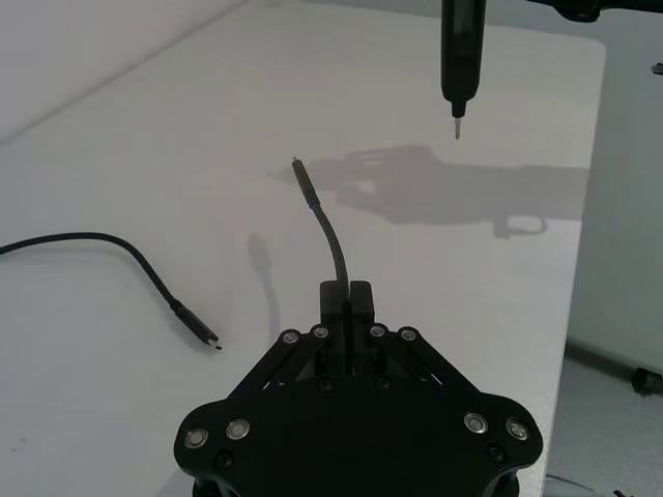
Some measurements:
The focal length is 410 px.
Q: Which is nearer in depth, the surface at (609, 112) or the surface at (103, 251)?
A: surface at (103, 251)
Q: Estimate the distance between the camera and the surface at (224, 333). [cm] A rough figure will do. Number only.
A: 25
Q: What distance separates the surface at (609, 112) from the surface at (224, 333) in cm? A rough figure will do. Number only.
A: 75
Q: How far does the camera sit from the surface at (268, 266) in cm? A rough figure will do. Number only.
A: 29
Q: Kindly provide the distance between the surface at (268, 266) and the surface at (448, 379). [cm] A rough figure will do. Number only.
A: 18
